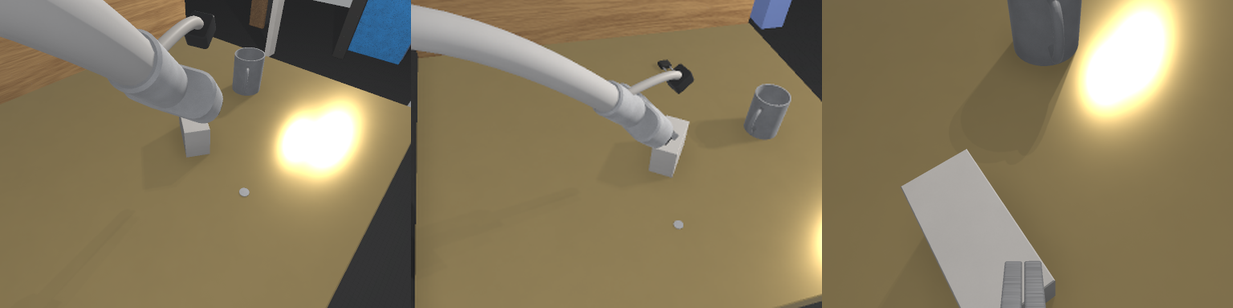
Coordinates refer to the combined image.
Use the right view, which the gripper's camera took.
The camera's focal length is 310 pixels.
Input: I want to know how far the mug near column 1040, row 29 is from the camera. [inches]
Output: 12.5in
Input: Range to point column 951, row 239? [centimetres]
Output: 19.1cm
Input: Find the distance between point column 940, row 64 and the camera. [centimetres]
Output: 37.3cm
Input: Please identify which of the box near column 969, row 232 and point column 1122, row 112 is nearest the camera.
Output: the box near column 969, row 232
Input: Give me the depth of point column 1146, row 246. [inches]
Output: 9.7in
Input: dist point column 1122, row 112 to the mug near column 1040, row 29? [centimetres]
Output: 11.9cm
